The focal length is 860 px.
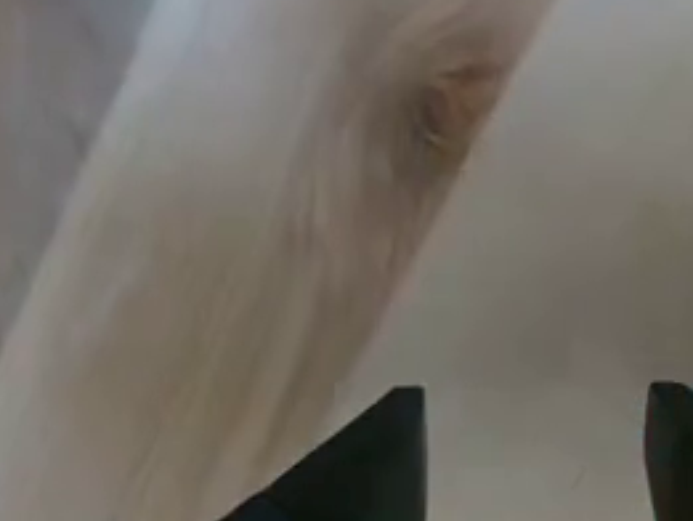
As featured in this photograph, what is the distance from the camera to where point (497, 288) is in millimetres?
115

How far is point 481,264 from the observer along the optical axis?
11.5 cm

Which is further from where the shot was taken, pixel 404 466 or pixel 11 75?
pixel 11 75

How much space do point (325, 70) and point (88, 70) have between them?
0.098 ft

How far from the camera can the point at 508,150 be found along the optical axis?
11.2 cm

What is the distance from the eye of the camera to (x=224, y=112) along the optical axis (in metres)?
0.114

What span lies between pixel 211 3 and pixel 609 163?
0.055 m

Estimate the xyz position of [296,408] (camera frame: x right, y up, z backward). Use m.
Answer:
(-0.007, -0.020, -0.121)

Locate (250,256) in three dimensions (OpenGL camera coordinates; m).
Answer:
(-0.012, 0.000, -0.117)

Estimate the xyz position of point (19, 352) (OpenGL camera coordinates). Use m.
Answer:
(-0.043, -0.012, -0.123)

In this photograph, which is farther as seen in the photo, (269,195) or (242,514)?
(269,195)

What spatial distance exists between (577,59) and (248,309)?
55mm

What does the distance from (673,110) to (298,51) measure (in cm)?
4.9

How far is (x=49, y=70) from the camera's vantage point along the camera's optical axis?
115 mm

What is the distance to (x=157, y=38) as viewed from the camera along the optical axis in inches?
4.45

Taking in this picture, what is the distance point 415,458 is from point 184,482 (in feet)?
0.160

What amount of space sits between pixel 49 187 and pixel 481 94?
0.188 feet

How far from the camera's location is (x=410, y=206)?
114 millimetres

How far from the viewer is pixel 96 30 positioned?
0.372ft

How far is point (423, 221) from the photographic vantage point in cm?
11.4
